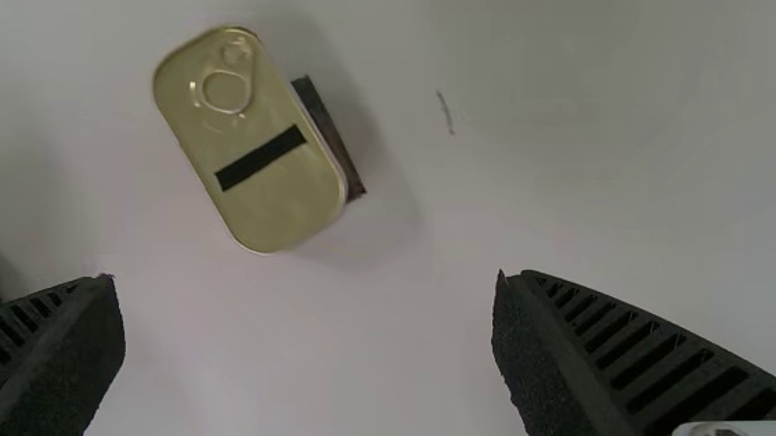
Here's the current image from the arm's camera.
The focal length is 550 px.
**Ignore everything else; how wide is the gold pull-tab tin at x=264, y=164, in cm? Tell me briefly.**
In reality, the gold pull-tab tin at x=264, y=164 is 5.6 cm wide.

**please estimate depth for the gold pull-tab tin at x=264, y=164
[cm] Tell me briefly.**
The depth of the gold pull-tab tin at x=264, y=164 is 24.0 cm.

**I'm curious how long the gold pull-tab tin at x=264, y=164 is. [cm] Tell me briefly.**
The actual length of the gold pull-tab tin at x=264, y=164 is close to 9.8 cm.

